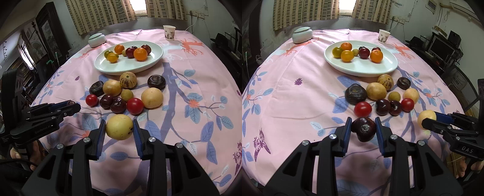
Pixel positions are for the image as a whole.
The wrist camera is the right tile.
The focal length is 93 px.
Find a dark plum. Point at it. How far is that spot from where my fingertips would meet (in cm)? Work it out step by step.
Where the fingertips would meet: pixel (363, 119), depth: about 13.1 cm
Dark plum: pixel (364, 129), depth: about 10.2 cm
Forward = object depth - fingertip depth = 10.2 - 13.1 = -2.9 cm
Right of the fingertips: about 0.1 cm
Down from the fingertips: about 0.4 cm
Total distance = sqrt(forward^2 + right^2 + down^2) = sqrt((-2.9)^2 + 0.1^2 + 0.4^2) = 2.9 cm
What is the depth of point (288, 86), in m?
0.189
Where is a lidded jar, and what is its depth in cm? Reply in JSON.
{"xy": [302, 35], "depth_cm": 36.3}
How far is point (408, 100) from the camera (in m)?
0.193
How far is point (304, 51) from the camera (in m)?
0.317
